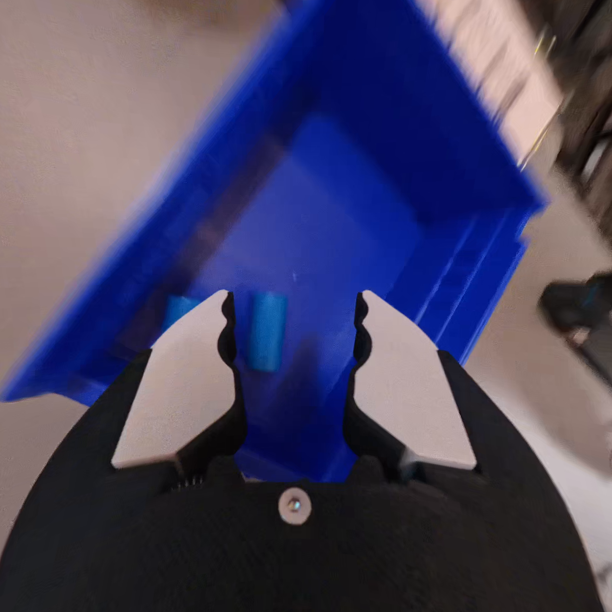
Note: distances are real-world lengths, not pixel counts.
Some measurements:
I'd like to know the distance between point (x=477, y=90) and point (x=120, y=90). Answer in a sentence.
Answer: A straight line from point (x=477, y=90) to point (x=120, y=90) would be 237 millimeters long.
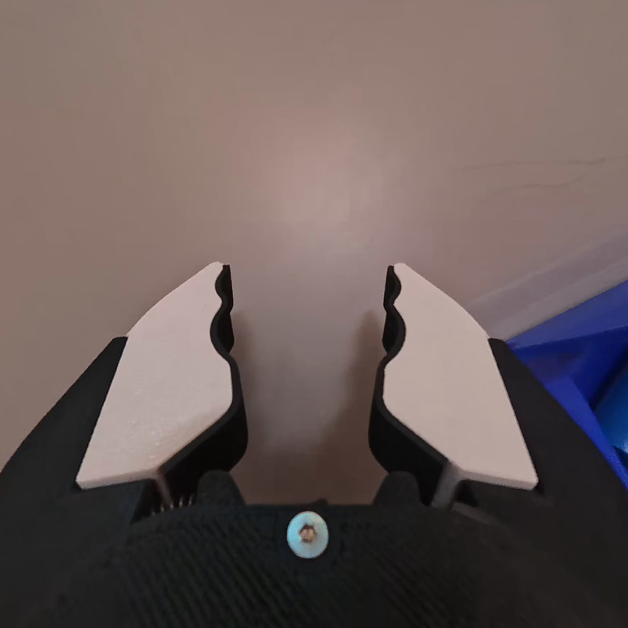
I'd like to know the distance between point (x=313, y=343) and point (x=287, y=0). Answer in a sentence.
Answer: A straight line from point (x=313, y=343) to point (x=287, y=0) would be 199 millimeters long.
